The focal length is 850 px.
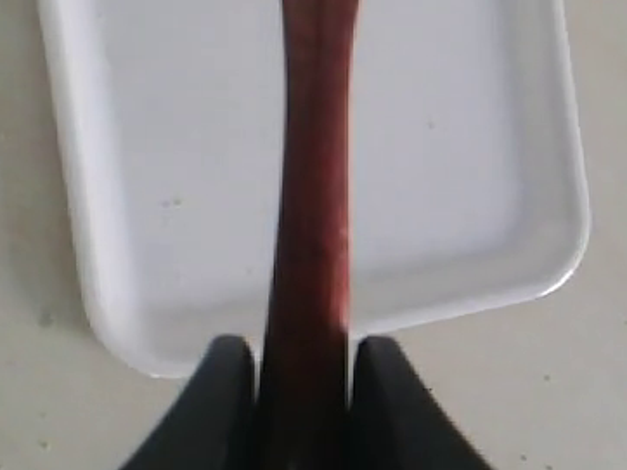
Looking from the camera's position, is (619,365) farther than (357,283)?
Yes

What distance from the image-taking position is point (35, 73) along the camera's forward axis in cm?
27.3

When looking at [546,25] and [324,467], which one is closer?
[324,467]

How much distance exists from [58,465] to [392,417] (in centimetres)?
21.7

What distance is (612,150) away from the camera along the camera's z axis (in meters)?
0.350

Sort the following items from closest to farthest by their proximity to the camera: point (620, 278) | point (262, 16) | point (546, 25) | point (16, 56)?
1. point (16, 56)
2. point (262, 16)
3. point (546, 25)
4. point (620, 278)

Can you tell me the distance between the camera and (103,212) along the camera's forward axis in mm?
278

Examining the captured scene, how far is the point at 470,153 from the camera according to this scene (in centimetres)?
32.8

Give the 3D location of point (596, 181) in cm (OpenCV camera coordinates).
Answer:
(11.5, -2.2, 34.8)

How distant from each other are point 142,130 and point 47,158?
3.2 centimetres

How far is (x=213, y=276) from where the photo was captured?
0.296 meters

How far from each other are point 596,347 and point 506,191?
0.247 ft

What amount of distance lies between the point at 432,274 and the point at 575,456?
0.098 m

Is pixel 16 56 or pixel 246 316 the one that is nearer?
pixel 16 56

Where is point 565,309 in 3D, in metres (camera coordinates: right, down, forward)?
(0.101, 0.029, 0.346)

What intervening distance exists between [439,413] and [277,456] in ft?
0.063

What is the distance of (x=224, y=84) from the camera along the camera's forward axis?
0.294 metres

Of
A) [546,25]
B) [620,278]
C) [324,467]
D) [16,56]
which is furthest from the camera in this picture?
[620,278]

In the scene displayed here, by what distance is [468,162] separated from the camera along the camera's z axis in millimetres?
328

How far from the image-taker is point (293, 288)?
0.103 m

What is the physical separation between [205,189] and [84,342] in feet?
0.210

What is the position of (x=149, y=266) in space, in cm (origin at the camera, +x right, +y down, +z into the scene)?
(-5.5, 1.0, 28.8)

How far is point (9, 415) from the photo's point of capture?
0.911ft
